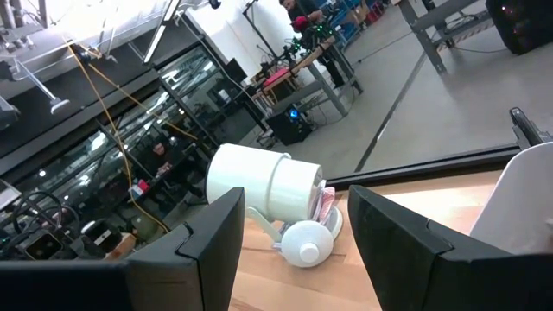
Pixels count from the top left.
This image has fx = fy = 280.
Is the point at (378, 47) nearer to the point the photo was taken from than the point at (297, 70)? Return a boolean.

False

camera to the point at (540, 90) distance pls
[cm]

161

Report the depth difference of the point at (29, 67) with respect to the point at (479, 28). [cm]

85

Give me the direct distance from the point at (479, 28) to the point at (540, 90). [cm]

139

